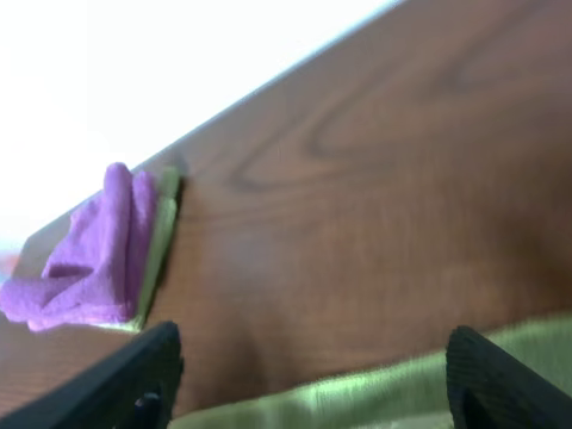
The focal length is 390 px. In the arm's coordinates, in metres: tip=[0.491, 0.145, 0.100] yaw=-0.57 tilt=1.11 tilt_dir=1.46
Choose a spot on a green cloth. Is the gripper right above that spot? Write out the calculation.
Green cloth: at (571, 346)
Spot straight below the gripper: (479, 385)
Error right in the picture ~ 0.038 m
Error up in the picture ~ 0.013 m
Picture right, in the arm's axes = (cos(yaw), sin(yaw)) = (cos(-0.57), sin(-0.57)) = (0.842, -0.540)
Picture up, in the arm's axes = (-sin(yaw), cos(yaw)) = (0.540, 0.842)
Move = error right * picture right + error up * picture up = 0.038 * (0.842, -0.540) + 0.013 * (0.540, 0.842) = (0.039, -0.010) m
New position = tip + move = (0.491, 0.145) + (0.039, -0.010) = (0.530, 0.135) m
Length of the move = sqrt(0.039**2 + (-0.010)**2) = 0.040 m
Lined up (within 0.02 m)? 0.040 >= 0.02, so no
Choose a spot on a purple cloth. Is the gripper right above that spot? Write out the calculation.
Purple cloth: at (84, 292)
Spot straight below the gripper: (479, 385)
Error right in the picture ~ -0.293 m
Error up in the picture ~ 0.083 m
Picture right, in the arm's axes = (cos(yaw), sin(yaw)) = (cos(-0.57), sin(-0.57)) = (0.842, -0.540)
Picture up, in the arm's axes = (-sin(yaw), cos(yaw)) = (0.540, 0.842)
Move = error right * picture right + error up * picture up = -0.293 * (0.842, -0.540) + 0.083 * (0.540, 0.842) = (-0.202, 0.228) m
New position = tip + move = (0.491, 0.145) + (-0.202, 0.228) = (0.289, 0.373) m
Length of the move = sqrt((-0.202)**2 + 0.228**2) = 0.305 m
Lined up (within 0.02 m)? 0.305 >= 0.02, so no
